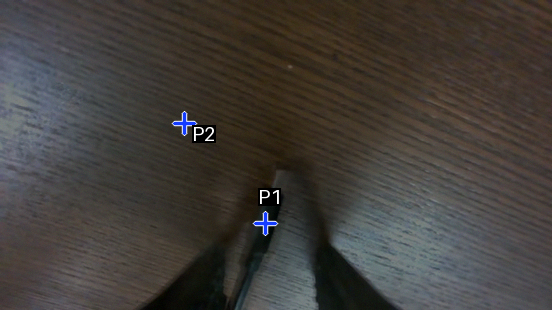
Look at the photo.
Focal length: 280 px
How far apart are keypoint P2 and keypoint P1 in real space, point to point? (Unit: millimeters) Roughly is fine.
40
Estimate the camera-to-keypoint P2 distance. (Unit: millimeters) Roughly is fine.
82
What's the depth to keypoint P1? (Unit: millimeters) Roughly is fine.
91
